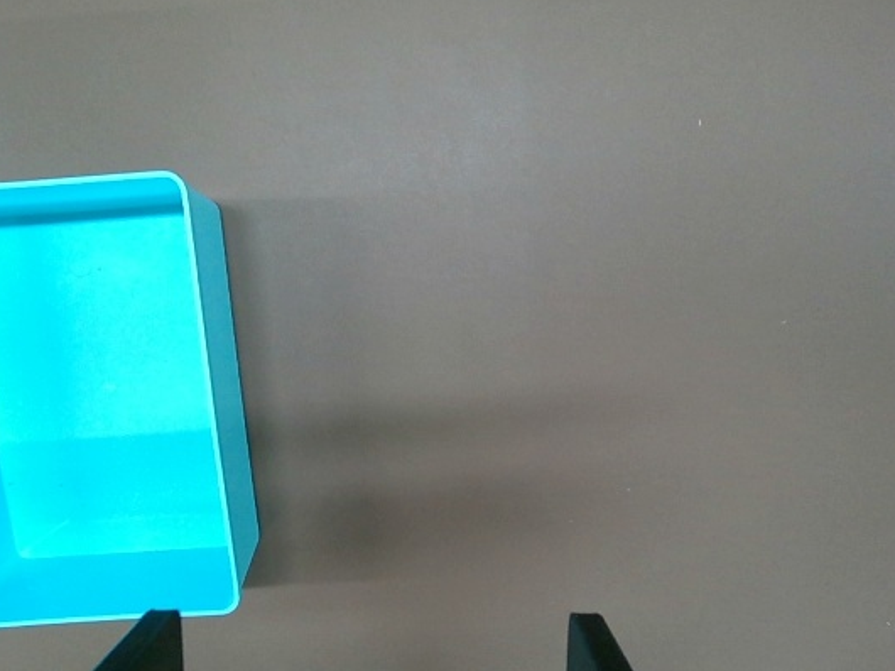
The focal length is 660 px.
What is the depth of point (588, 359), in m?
0.551
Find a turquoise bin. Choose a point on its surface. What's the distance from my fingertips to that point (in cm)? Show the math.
Where the fingertips would meet: at (377, 628), depth ≈ 16.4 cm
Turquoise bin: at (59, 382), depth ≈ 55.2 cm
Forward = object depth - fingertip depth = 55.2 - 16.4 = 38.8 cm
Right of the fingertips ≈ -29.4 cm
Down from the fingertips ≈ -6.1 cm
Straight-line distance = sqrt(forward^2 + right^2 + down^2) = sqrt(38.8^2 + (-29.4)^2 + (-6.1)^2) = 49.1 cm
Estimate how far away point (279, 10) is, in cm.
49.8
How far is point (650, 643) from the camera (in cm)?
60.3
